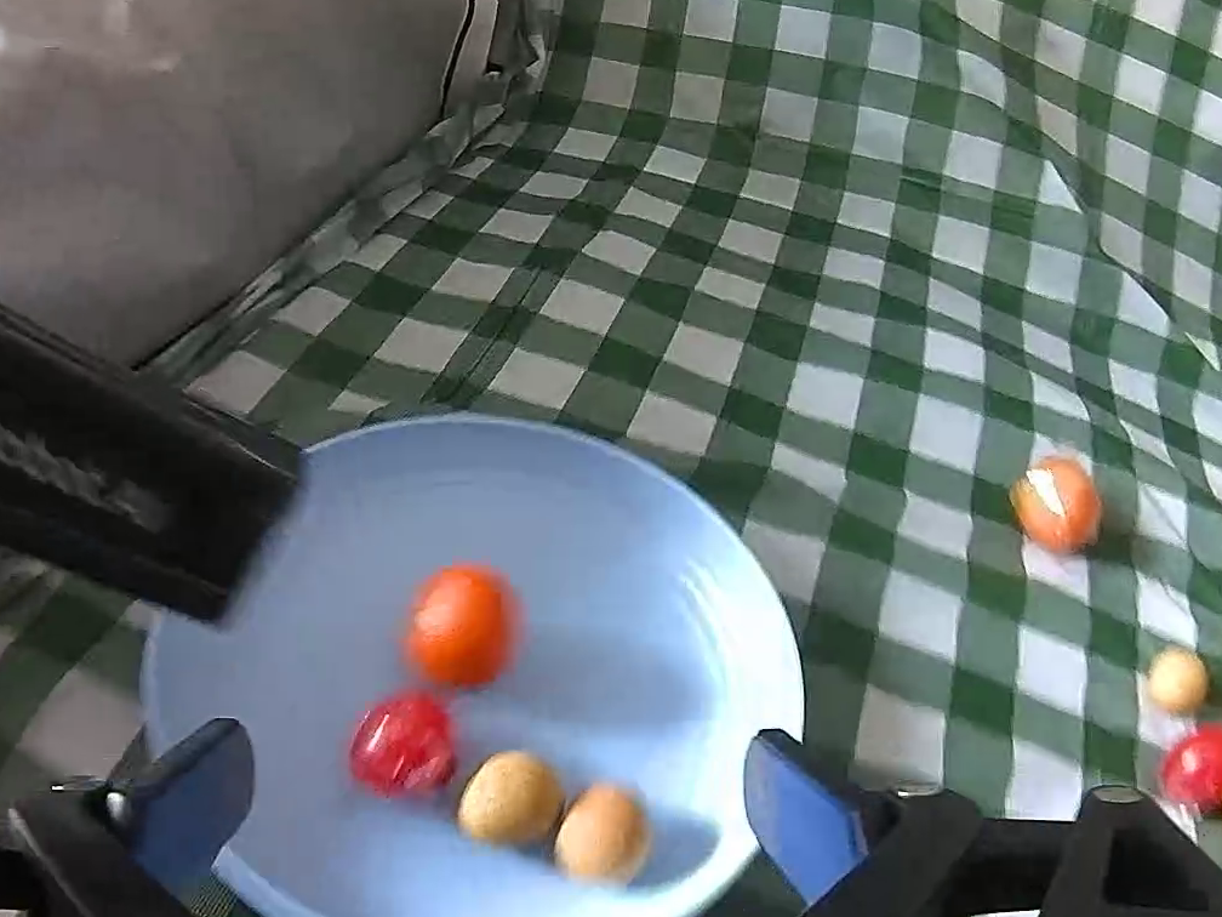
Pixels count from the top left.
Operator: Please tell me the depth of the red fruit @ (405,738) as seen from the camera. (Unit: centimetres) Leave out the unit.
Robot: 24.1
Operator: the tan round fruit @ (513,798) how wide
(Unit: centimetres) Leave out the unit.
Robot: 2.7
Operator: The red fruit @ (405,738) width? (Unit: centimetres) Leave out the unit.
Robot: 2.9
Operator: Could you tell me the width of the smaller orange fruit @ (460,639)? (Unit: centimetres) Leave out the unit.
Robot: 3.1
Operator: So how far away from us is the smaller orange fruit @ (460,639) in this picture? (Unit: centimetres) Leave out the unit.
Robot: 26.1
